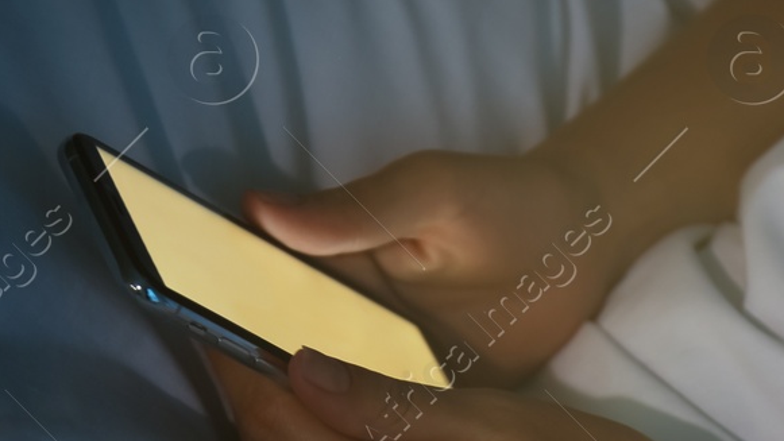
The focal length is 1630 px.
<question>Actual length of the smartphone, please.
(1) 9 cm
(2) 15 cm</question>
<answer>2</answer>
